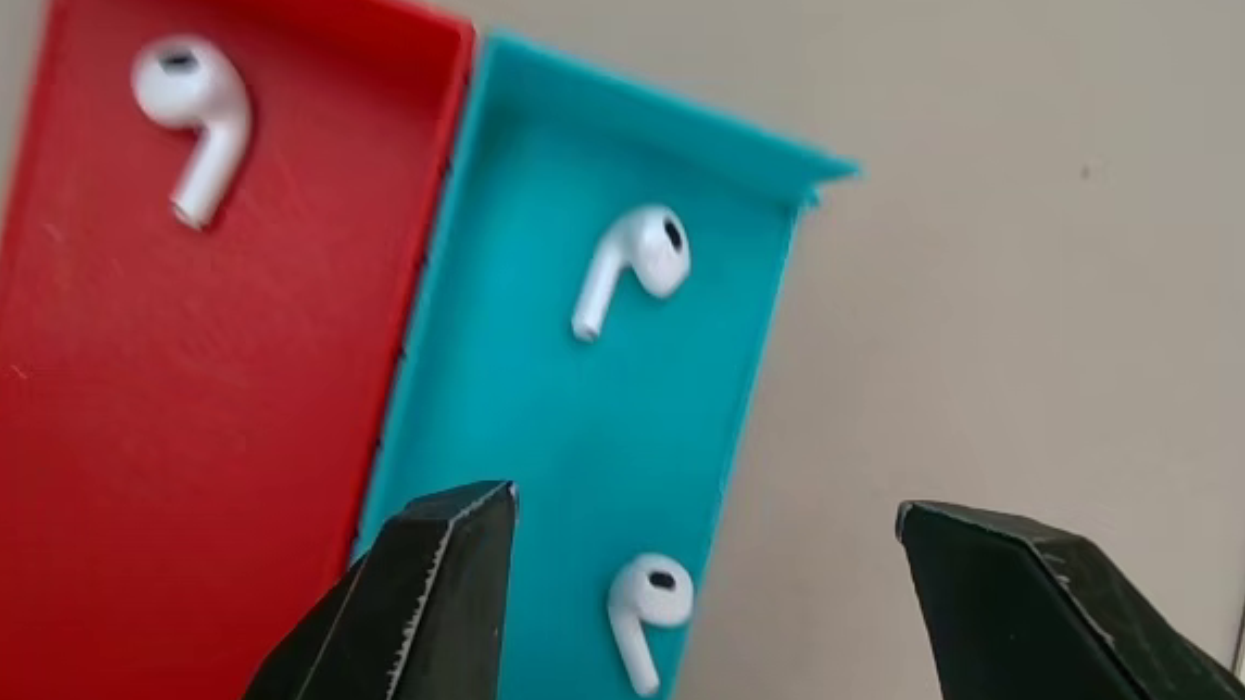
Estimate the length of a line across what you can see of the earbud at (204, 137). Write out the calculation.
Physical size ≈ 2.9 cm
Edge pixels: (170, 37), (224, 193)
Size in pixels = √((224 - 170)² + (193 - 37)²) = 165 px
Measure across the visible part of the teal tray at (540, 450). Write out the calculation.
Physical size ≈ 7.6 cm
Edge pixels: (389, 407), (721, 503)
Size in pixels = √((721 - 389)² + (503 - 407)²) = 346 px
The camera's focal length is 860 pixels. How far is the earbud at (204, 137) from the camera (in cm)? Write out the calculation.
Depth = focal length · physical size / size in pixels = 860 · 2.9 / 165 = 15.1 cm
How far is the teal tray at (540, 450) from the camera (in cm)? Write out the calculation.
Depth = focal length · physical size / size in pixels = 860 · 7.6 / 346 = 18.9 cm
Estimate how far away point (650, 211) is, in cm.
18.1
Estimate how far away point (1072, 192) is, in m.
0.217
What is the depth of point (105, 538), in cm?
16.9
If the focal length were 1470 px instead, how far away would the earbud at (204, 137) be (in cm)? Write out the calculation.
Depth = focal length · physical size / size in pixels = 1470 · 2.9 / 165 = 25.8 cm
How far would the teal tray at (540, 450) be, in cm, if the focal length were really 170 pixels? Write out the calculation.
Depth = focal length · physical size / size in pixels = 170 · 7.6 / 346 = 3.7 cm
